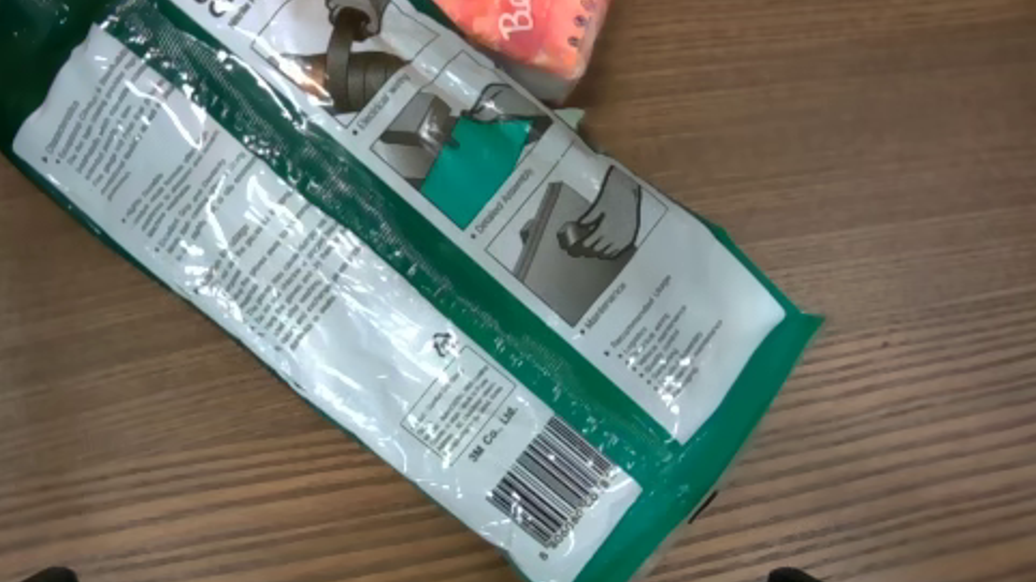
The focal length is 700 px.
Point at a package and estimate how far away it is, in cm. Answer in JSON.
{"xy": [538, 333], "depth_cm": 22.5}
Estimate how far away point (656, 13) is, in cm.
28.3
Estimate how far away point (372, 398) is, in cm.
22.5
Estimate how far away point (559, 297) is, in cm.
22.4
